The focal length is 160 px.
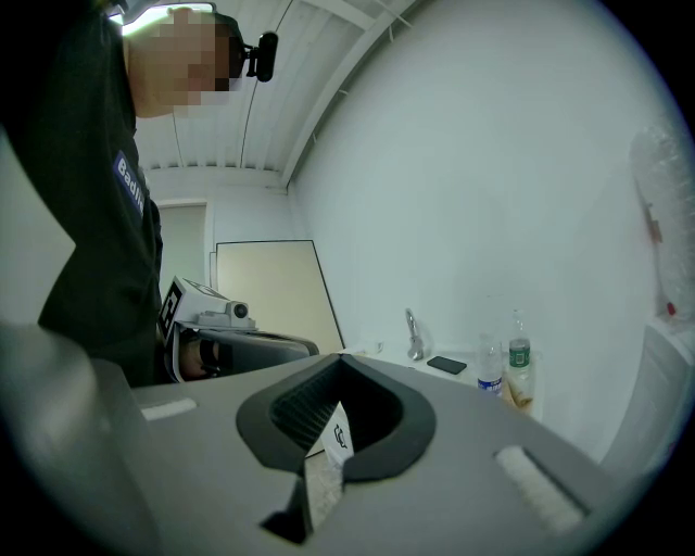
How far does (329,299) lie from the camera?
1.486 meters

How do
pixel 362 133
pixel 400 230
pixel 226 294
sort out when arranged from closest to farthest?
pixel 400 230
pixel 362 133
pixel 226 294

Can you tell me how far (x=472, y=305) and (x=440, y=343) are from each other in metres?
0.240

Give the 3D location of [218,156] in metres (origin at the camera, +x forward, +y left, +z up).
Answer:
(1.380, 1.499, 1.384)

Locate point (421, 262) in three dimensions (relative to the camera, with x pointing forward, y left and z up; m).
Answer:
(0.725, -0.353, 0.058)

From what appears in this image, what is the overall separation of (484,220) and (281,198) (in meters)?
2.174

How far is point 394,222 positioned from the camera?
0.830m

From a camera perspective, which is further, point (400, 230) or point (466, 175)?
point (400, 230)

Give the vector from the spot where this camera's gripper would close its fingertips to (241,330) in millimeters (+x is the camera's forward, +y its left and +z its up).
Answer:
(54, 110, -10)

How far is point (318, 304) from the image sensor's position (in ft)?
4.656

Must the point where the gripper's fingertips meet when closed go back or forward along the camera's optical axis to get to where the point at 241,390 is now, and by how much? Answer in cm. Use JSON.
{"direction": "back", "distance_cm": 5.0}

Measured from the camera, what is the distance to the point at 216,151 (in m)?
1.299

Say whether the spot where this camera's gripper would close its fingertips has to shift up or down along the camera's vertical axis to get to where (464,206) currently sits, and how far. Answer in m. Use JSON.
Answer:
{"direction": "up", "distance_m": 0.320}

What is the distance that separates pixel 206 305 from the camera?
0.145 metres

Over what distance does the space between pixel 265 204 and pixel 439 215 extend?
6.373 feet

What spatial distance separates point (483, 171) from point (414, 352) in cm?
79.3

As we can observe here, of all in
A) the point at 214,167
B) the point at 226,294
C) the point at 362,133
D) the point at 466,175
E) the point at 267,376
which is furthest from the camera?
the point at 214,167

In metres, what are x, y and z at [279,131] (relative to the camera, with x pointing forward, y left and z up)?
(1.368, 0.724, 1.548)

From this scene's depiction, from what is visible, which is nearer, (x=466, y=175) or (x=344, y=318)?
(x=466, y=175)

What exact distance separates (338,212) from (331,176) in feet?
1.169

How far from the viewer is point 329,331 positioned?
4.471ft

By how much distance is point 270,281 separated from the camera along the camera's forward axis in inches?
50.93

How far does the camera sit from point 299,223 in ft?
6.025

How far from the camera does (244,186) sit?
176.1 centimetres

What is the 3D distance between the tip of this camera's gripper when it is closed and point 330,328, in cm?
134.7

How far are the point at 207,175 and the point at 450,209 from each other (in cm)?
248.0

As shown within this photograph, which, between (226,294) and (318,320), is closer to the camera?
(226,294)
